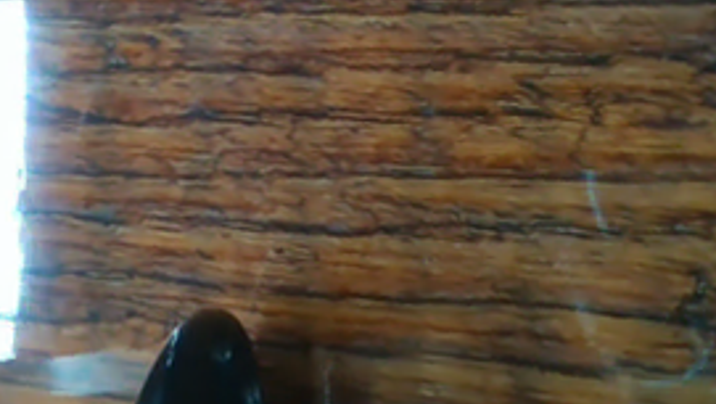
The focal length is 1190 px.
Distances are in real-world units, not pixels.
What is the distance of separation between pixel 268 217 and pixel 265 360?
53 mm

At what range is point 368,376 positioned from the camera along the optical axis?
1.411 feet

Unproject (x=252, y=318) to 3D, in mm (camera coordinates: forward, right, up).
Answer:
(435, -38, -42)

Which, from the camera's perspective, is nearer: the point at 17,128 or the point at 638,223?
the point at 638,223

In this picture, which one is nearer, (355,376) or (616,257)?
(616,257)

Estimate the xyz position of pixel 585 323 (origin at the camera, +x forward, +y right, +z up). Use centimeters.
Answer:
(41.0, 7.5, -4.0)

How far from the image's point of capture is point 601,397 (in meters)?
0.41

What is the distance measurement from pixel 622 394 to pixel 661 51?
0.11 meters

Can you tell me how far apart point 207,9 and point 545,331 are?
0.16 m

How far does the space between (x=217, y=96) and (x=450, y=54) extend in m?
0.08

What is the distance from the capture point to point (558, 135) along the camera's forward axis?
0.40 meters

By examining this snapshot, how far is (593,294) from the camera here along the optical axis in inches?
16.02

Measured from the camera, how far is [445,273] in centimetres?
41.6

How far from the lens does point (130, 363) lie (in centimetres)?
44.9

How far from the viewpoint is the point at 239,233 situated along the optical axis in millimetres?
429

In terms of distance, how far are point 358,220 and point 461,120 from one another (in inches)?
2.00

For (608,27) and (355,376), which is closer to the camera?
(608,27)

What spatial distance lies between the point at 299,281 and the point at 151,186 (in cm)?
6.4

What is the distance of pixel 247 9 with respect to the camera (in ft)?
1.35

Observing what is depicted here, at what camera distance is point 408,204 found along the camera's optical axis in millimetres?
414

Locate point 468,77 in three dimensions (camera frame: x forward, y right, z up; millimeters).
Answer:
(400, 37, 41)
